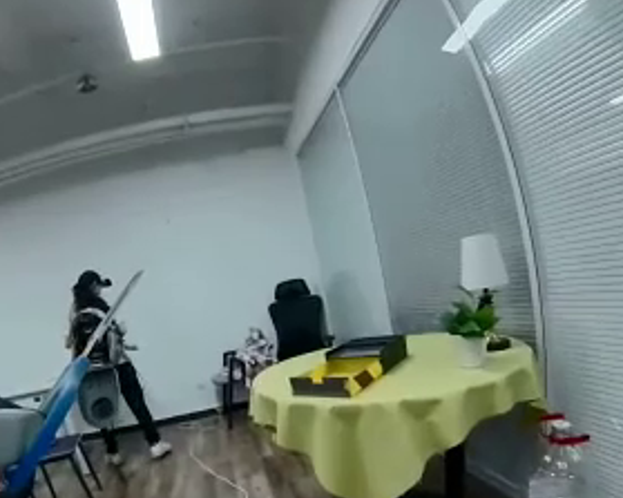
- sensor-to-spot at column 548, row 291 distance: 1.11 m
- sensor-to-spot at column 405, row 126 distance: 1.78 m
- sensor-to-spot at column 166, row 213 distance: 3.12 m
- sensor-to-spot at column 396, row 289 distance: 2.06 m
